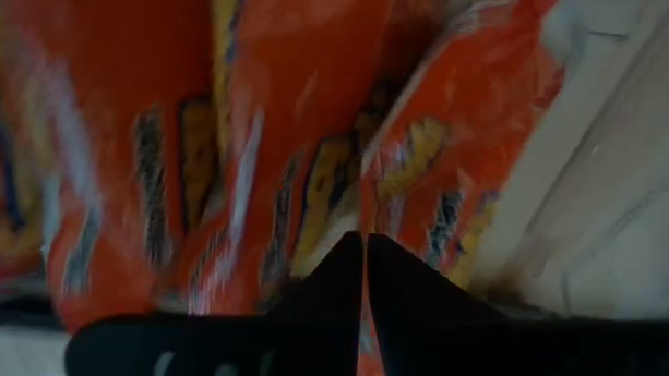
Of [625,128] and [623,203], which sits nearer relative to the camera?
[625,128]

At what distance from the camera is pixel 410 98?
0.479 feet

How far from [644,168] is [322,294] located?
0.24 m

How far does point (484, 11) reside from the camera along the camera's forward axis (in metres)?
0.15

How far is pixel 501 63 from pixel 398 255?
0.370 ft

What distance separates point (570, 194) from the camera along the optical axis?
221 millimetres

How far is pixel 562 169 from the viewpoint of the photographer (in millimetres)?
211

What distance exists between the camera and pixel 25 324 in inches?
10.14

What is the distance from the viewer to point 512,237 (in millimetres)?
240

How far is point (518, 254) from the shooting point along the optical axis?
0.816 feet

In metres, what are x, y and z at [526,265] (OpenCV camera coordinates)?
(0.140, 0.056, 0.254)

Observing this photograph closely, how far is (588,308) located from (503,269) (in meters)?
0.09

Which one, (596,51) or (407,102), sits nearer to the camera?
(407,102)

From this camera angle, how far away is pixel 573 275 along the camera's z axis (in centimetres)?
26.0

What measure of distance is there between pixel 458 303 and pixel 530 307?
0.27m

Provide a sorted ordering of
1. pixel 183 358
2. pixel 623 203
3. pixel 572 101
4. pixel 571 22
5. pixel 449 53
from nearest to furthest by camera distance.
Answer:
pixel 183 358, pixel 449 53, pixel 571 22, pixel 572 101, pixel 623 203

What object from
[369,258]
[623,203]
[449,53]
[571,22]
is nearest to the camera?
[369,258]

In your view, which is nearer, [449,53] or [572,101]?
[449,53]

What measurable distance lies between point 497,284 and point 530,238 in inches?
1.88

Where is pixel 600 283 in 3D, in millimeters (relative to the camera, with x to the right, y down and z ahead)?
(204, 74, 266)

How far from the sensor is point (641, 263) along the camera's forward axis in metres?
0.26

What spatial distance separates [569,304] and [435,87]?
0.24 metres

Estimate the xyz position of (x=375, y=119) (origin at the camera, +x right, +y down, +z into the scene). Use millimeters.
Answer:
(20, -33, 172)
